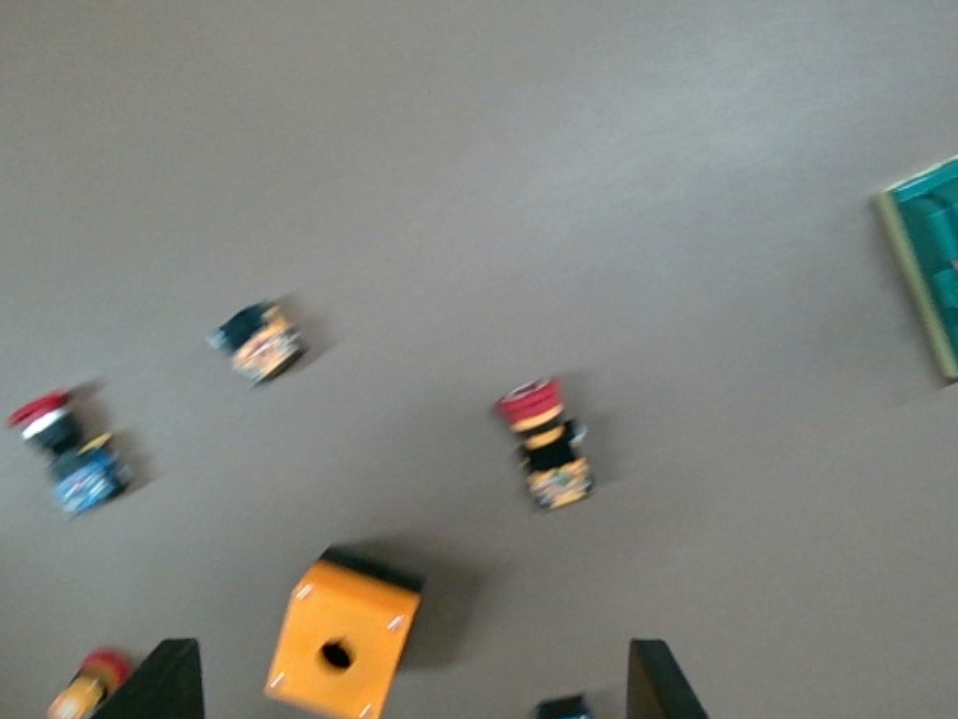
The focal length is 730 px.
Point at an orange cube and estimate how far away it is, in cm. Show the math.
Position in the image: (344, 637)
Endpoints: (317, 712), (365, 572)
Apparent size = sqrt((365 - 317)**2 + (712 - 572)**2) = 148 px
Actual size ~ 8.9 cm
Depth = focal length * actual size / apparent size = 730 * 8.9 / 148 = 43.9 cm
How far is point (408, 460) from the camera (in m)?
0.474
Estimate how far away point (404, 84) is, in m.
0.430
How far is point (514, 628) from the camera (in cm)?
49.0
